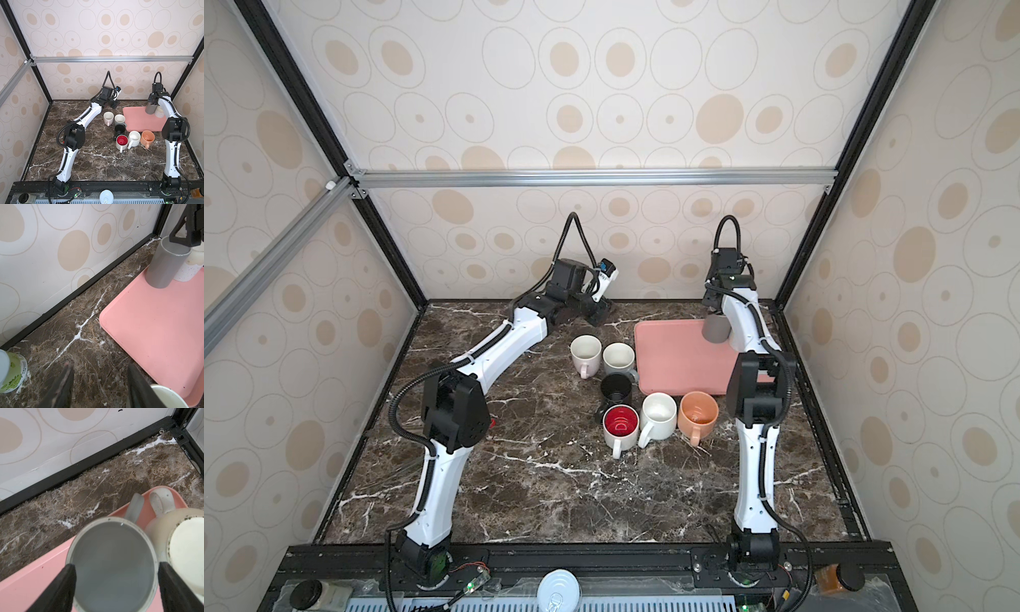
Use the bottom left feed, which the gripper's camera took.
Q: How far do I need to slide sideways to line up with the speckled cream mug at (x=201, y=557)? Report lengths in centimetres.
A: Right: 7.9 centimetres.
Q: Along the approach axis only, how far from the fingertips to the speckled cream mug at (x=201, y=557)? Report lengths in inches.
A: About 1.1 inches.
